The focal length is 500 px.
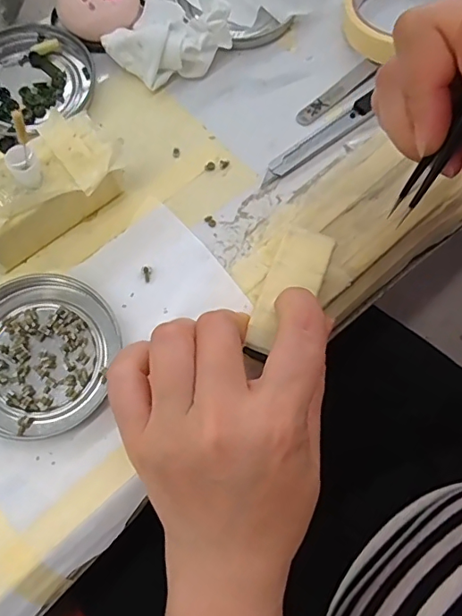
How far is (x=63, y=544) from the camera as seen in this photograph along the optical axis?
0.217 metres

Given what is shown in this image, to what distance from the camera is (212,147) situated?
0.288 meters

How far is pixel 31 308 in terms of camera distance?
250 millimetres

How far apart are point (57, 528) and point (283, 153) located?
0.226 m

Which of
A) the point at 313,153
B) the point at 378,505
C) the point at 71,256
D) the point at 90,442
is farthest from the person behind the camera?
the point at 378,505

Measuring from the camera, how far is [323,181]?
285 mm

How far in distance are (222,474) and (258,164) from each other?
0.580 feet

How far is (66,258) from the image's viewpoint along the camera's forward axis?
260 millimetres

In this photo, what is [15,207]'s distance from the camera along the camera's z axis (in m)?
0.232

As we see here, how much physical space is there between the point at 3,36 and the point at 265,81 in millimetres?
164

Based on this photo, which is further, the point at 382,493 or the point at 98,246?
the point at 382,493

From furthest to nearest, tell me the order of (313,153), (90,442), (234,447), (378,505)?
1. (378,505)
2. (313,153)
3. (90,442)
4. (234,447)

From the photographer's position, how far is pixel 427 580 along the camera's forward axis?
0.887 feet

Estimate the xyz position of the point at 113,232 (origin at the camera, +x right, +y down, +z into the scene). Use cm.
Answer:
(-6.3, -4.0, 26.7)

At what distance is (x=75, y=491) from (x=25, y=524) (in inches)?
0.98

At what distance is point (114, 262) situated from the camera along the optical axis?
0.262 meters

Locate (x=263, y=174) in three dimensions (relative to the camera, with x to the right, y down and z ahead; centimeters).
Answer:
(1.8, -7.5, 28.5)

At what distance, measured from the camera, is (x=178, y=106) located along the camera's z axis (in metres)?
0.295

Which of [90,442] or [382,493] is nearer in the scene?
[90,442]

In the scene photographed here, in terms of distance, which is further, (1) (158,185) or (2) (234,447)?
(1) (158,185)

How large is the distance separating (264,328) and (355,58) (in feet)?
0.638

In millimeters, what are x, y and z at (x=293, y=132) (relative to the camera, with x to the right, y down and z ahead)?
(36, -102, 294)

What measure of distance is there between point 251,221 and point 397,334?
9.68 inches
